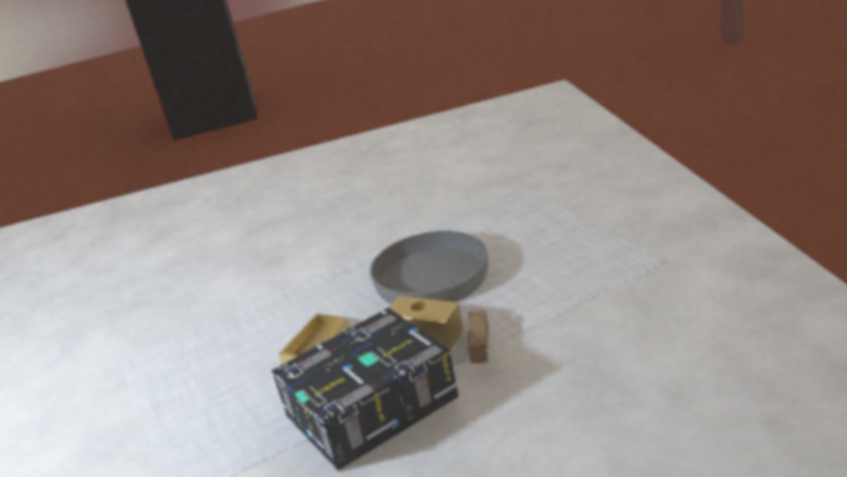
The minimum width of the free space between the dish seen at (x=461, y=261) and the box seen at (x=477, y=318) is 4.4 cm.
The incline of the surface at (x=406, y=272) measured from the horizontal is 0°.
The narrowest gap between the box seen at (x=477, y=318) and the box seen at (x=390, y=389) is 3.3 cm.
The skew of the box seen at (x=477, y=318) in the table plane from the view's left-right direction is 86°.
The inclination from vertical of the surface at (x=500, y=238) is 90°.
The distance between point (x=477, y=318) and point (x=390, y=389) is 13.6 cm.
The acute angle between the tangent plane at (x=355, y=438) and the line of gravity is 0°.
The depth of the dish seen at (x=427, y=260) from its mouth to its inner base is 1.9 cm.
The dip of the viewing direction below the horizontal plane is 29°.
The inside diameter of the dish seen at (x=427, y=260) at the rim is 11.6 cm.
